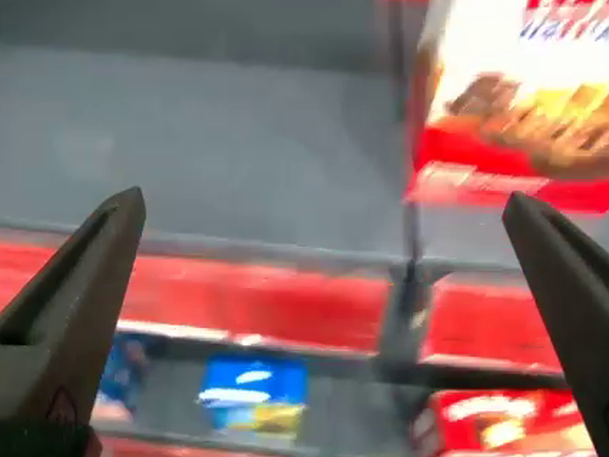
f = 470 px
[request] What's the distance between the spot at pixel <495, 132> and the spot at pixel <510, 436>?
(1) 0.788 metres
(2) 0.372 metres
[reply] 2
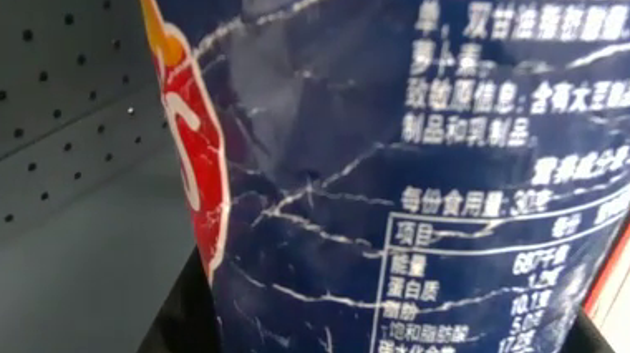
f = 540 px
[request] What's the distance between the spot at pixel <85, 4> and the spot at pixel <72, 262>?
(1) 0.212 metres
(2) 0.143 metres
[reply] 2
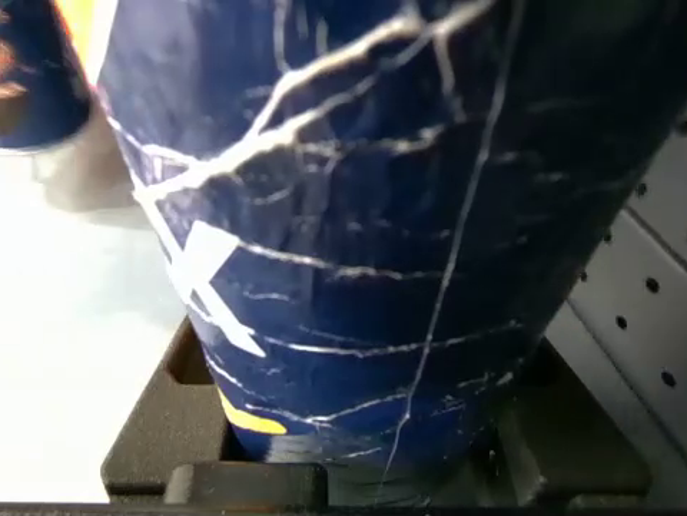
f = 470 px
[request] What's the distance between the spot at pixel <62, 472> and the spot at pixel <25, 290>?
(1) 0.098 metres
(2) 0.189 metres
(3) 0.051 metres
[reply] 1
